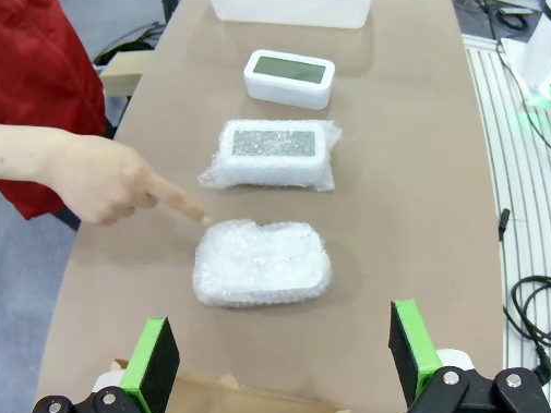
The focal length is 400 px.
Which is at less depth: the spot at pixel 67,240 or the spot at pixel 172,129?
Options: the spot at pixel 172,129 | the spot at pixel 67,240
the spot at pixel 172,129
From where the camera is, is the spot at pixel 549,338 the more distant one compared to the spot at pixel 0,256?
Options: Yes | No
No
Which of the spot at pixel 136,189 and the spot at pixel 164,254 is the camera farther from?
Options: the spot at pixel 136,189 | the spot at pixel 164,254
the spot at pixel 164,254
From the viewpoint of this shot, is the spot at pixel 288,336 under 8 inches away?
Options: No | Yes
No
In three-dimensional space, how far apart are the spot at pixel 0,256 and the spot at pixel 549,338?
Options: 24 inches | 44 inches | 80 inches | 146 inches
80 inches
